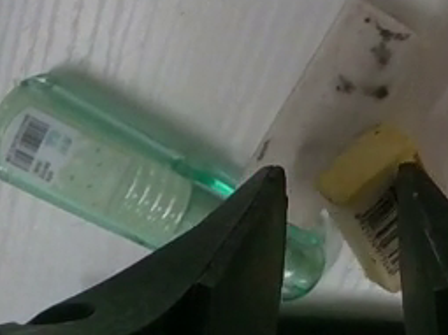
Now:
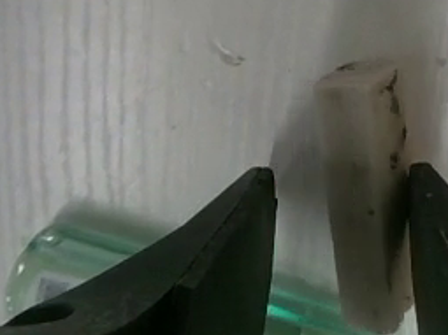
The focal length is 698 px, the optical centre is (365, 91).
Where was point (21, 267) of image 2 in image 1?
[9, 103]
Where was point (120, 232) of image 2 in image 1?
[107, 97]
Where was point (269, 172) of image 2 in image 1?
on the gripper
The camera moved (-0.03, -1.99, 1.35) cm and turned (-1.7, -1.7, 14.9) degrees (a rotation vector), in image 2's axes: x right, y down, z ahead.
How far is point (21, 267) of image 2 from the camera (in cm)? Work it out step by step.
In image 1: (9, 103)
Lens distortion: small
With the camera's turn undone = (9, 103) rotated by (1.7, 1.7, -14.9) degrees = (47, 170)
Parallax in y = 170 - 267 = -97 px
Pixels from centre = 170 - 91 = 79 px
Depth = (focal length × move down - pixels from centre × move ahead) / parallax = (698 × (-1.99) - 79 × 1.35) / (-97) = (-1389.02 - 106.65) / (-97) = -1495.67 / (-97) = 15.4 cm
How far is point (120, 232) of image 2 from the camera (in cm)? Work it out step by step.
In image 1: (107, 97)
Lens distortion: small
With the camera's turn undone = (107, 97) rotated by (1.7, 1.7, -14.9) degrees = (138, 139)
Parallax in y = 139 - 232 = -93 px
Pixels from centre = 139 - 91 = 48 px
Depth = (focal length × move down - pixels from centre × move ahead) / parallax = (698 × (-1.99) - 48 × 1.35) / (-93) = (-1389.02 - 64.8) / (-93) = -1453.82 / (-93) = 15.6 cm
